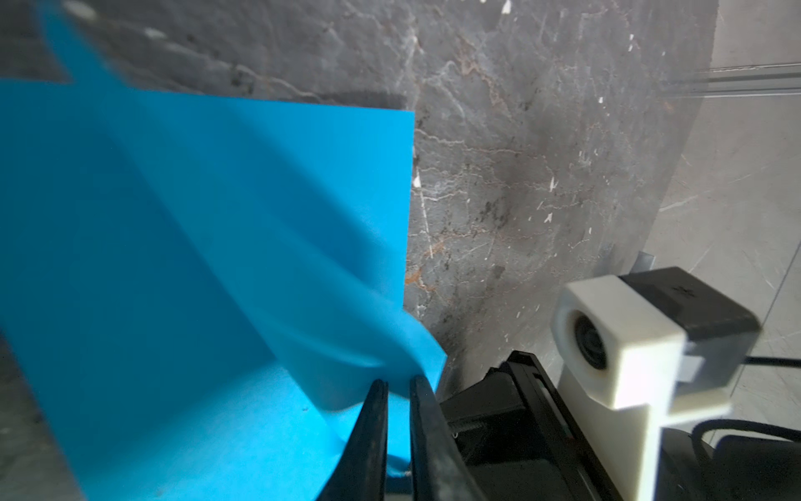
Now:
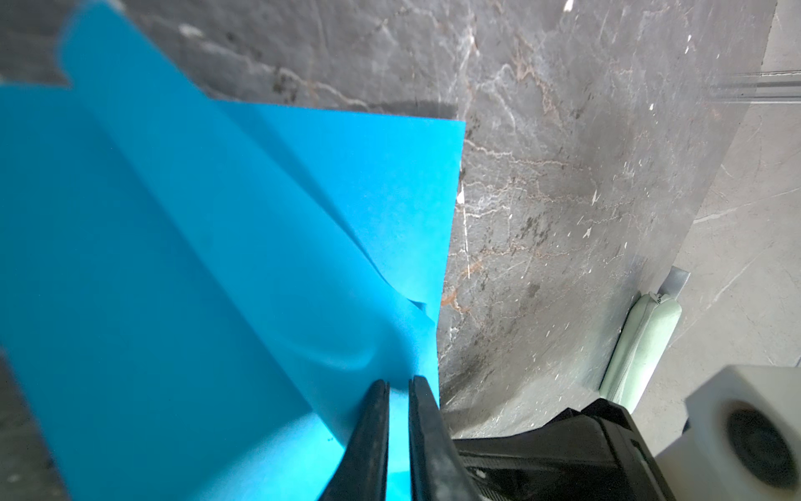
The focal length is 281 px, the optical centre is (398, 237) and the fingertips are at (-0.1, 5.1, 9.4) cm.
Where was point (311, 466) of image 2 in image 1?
[288, 434]
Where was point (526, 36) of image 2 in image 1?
[467, 36]
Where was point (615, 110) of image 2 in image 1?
[563, 103]
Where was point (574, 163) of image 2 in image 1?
[528, 152]
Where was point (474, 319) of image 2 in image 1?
[441, 298]
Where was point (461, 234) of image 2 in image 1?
[420, 215]
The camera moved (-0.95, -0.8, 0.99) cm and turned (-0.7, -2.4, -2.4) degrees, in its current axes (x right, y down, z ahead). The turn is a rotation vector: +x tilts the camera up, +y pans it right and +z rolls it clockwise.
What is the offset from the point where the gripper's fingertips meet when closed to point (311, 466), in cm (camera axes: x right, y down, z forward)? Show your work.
In image 1: (288, 434)
Lens distortion: small
Without the rotation = (288, 434) rotated by (0.7, 2.4, 2.4) degrees = (294, 421)
Disparity in y = 421 - 466 = -45 px
Pixels from centre = 421 - 237 = 184 px
Depth = (focal length · move down - pixels from centre · move ahead) / disparity = (281 · (-0.8) - 184 · 0.99) / (-45) = (-224.8 - 182.16) / (-45) = -406.96 / (-45) = 9.0 cm
Right of the camera ≈ -2.8 cm
Down from the camera ≈ 6.9 cm
From the fingertips = (right, down, depth) - fingertips = (-2.8, 6.9, 9.0) - (-0.1, 5.1, 9.4) = (-2.7, 1.8, -0.4) cm
Between the fingers? maybe
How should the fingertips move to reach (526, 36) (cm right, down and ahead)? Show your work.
In image 1: (467, 36)
Lens distortion: small
Without the rotation = (467, 36) rotated by (0.7, 2.4, 2.4) degrees = (489, 32)
Disparity in x = 489 - 526 = -37 px
Pixels from centre = 489 - 398 = 91 px
Depth = (focal length · move right - pixels from centre · move ahead) / disparity = (281 · (-0.95) - 91 · 0.99) / (-37) = (-266.95 - 90.09) / (-37) = -357.04 / (-37) = 9.6 cm
Right of the camera ≈ 4.4 cm
Down from the camera ≈ -6.5 cm
From the fingertips = (right, down, depth) - fingertips = (4.4, -6.5, 9.6) - (-0.1, 5.1, 9.4) = (4.5, -11.6, 0.2) cm
Between the fingers? no
